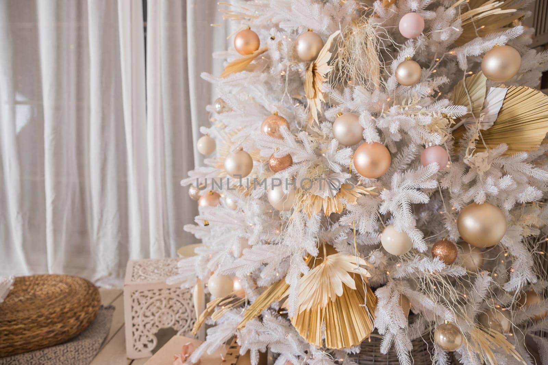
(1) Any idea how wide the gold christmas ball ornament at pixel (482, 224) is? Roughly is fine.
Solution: 10 cm
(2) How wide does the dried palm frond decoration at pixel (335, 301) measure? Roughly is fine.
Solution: 20 cm
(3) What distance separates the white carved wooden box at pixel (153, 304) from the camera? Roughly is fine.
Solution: 146 cm
